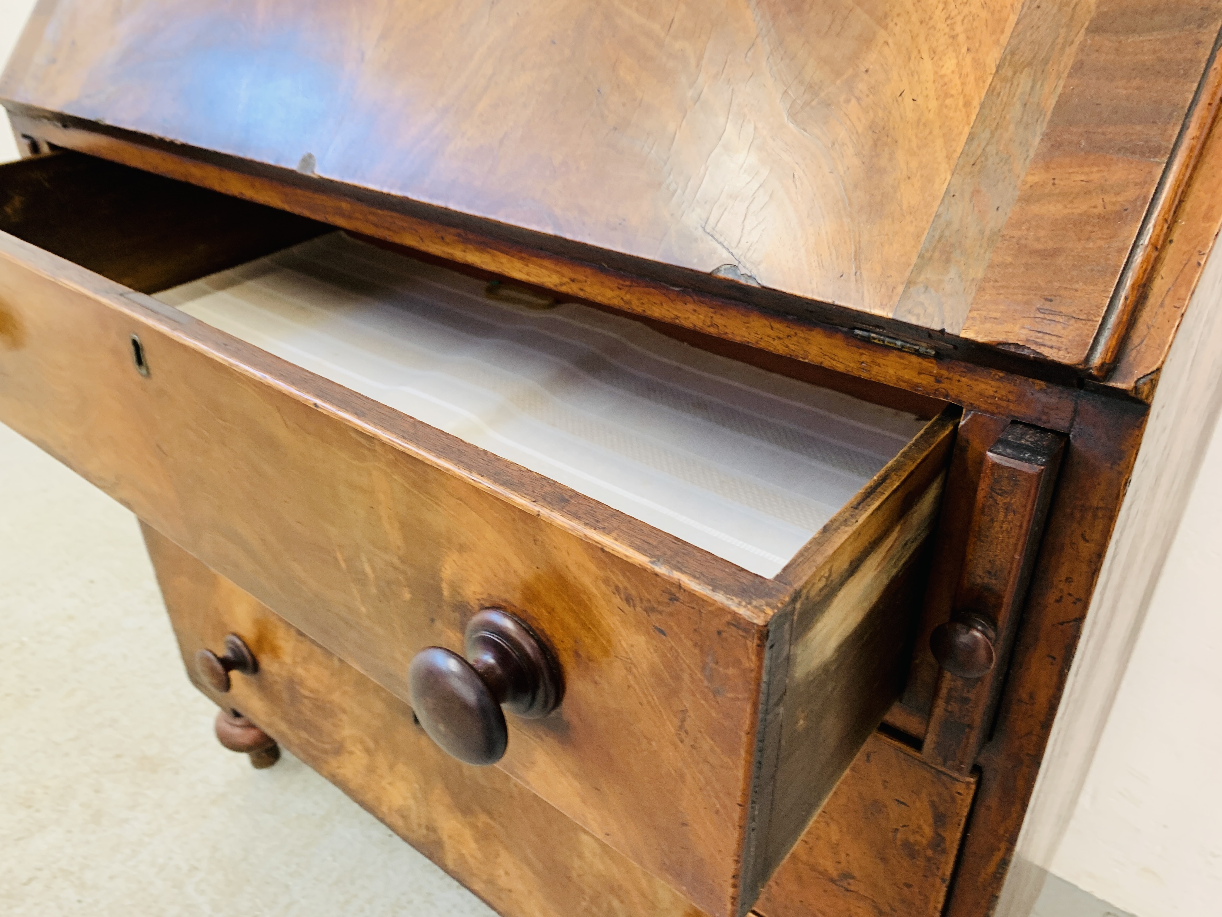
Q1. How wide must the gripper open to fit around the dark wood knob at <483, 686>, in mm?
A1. 49 millimetres.

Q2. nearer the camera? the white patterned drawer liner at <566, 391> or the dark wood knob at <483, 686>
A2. The dark wood knob.

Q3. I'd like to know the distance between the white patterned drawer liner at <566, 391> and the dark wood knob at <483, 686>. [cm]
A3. 28.0 centimetres.

